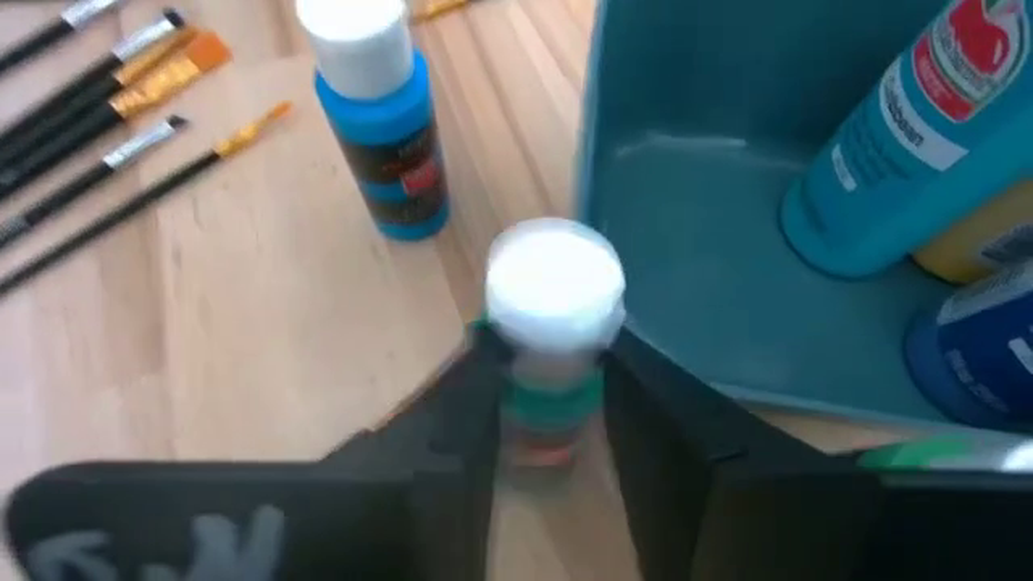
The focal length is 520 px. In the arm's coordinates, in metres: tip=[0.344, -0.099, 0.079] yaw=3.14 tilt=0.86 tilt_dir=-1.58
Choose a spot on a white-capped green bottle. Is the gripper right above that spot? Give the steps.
White-capped green bottle: pixel (546, 349)
Spot straight below the gripper: (562, 381)
Error right in the image ≈ -0.004 m
Error up in the image ≈ 0.001 m
Image right, in the arm's axes = (cos(yaw), sin(yaw)) = (cos(3.14), sin(3.14)) = (-1.000, 0.002)
Image up, in the arm's axes = (-sin(yaw), cos(yaw)) = (-0.002, -1.000)
Move = error right × image right + error up × image up = -0.004 × (-1.000, 0.002) + 0.001 × (-0.002, -1.000) = (0.004, -0.001) m
Goal = tip + move = (0.344, -0.099) + (0.004, -0.001) = (0.348, -0.100) m
Distance to move = √(0.004² + (-0.001)²) = 0.004 m
Lined up (within 0.02 m)? 0.004 < 0.02, so yes
